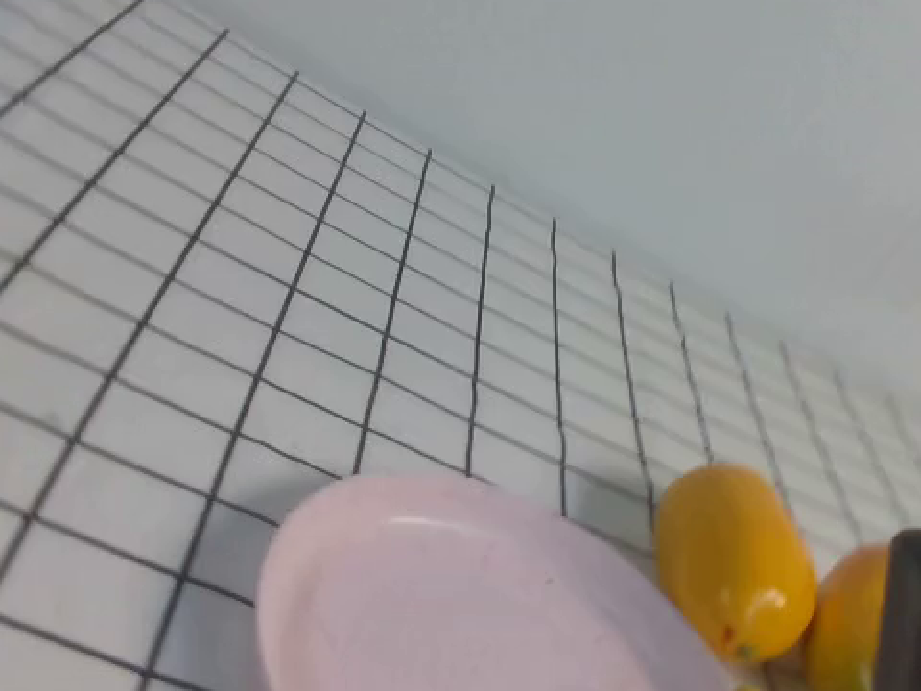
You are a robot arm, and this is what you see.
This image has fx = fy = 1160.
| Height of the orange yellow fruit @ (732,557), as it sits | 5.0 centimetres |
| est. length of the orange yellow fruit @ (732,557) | 8.8 centimetres |
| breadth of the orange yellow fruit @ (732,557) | 6.0 centimetres |
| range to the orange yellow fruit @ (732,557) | 46.9 centimetres |
